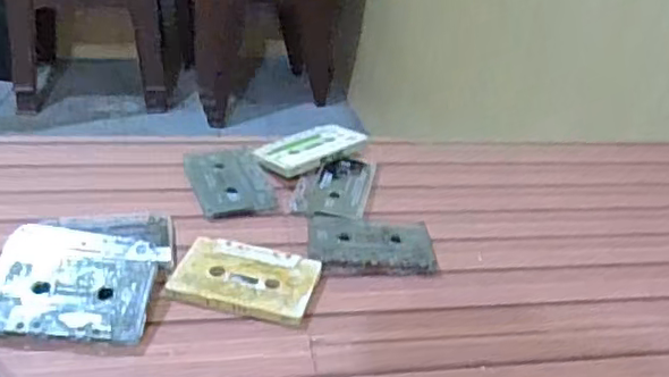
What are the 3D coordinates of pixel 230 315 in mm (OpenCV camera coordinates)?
(-72, 88, 478)

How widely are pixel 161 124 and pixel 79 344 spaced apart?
2.145 metres

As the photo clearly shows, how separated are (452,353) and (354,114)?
2155 millimetres

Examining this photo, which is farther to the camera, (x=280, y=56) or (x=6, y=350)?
(x=280, y=56)

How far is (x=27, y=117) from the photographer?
2429 mm

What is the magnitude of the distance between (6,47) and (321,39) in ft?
3.763

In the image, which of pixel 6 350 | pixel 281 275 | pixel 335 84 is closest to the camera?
pixel 6 350

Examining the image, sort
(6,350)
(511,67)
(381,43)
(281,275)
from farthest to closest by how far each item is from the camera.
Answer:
(381,43) → (511,67) → (281,275) → (6,350)

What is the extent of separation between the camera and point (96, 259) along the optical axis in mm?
497

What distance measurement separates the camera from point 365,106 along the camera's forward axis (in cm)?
247.1

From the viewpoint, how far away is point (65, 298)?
45.5 centimetres

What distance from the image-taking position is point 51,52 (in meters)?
2.692

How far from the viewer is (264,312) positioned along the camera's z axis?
0.477 metres

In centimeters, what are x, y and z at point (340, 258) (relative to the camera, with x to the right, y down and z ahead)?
(0.5, 5.4, 53.2)

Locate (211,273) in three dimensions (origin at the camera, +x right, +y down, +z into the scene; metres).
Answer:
(-0.090, 0.062, 0.503)

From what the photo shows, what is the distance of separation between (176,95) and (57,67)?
0.567 meters

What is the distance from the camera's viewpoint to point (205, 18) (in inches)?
89.55

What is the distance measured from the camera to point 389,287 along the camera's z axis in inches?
20.41

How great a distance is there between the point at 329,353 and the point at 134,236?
0.599ft

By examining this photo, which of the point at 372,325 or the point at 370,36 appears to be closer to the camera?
the point at 372,325

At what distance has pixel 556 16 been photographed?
1.244 meters

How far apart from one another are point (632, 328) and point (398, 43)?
170.7 cm
